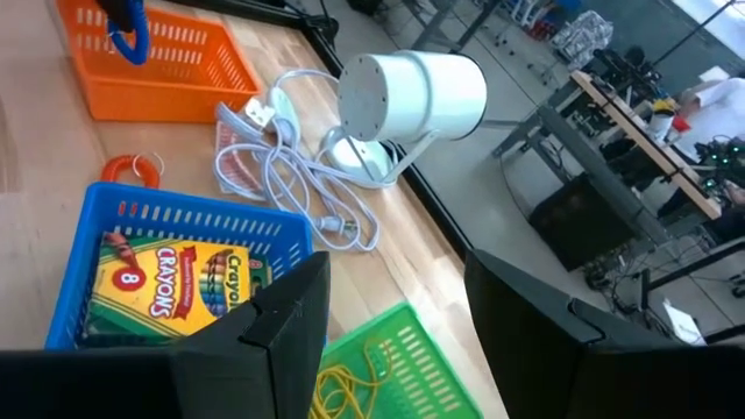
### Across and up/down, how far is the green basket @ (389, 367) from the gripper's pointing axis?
right by 0.005m, down by 0.195m

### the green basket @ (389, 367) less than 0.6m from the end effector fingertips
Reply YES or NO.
YES

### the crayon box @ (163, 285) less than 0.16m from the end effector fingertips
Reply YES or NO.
NO

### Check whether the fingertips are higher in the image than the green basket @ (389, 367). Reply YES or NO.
YES

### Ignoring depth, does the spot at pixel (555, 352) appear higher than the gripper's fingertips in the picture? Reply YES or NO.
NO

